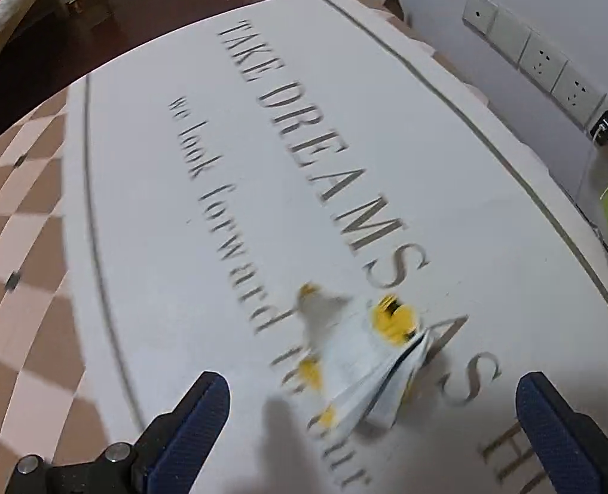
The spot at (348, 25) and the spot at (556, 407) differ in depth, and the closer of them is the spot at (556, 407).
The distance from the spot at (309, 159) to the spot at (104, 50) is 156.4 centimeters.
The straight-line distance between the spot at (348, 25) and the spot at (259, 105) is 13.7 centimeters.
